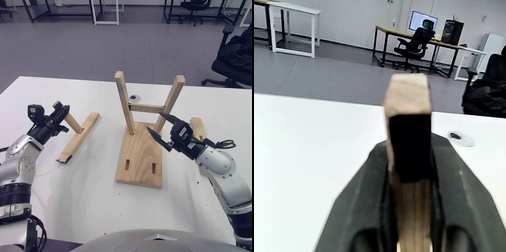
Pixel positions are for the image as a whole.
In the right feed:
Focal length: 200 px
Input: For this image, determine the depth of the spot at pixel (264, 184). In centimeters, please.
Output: 25
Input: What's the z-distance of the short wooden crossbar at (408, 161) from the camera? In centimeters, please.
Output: 6
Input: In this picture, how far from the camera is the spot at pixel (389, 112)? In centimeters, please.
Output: 6
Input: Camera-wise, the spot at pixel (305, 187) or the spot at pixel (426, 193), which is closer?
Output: spot at pixel (426, 193)
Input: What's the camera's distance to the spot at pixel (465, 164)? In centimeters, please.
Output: 7
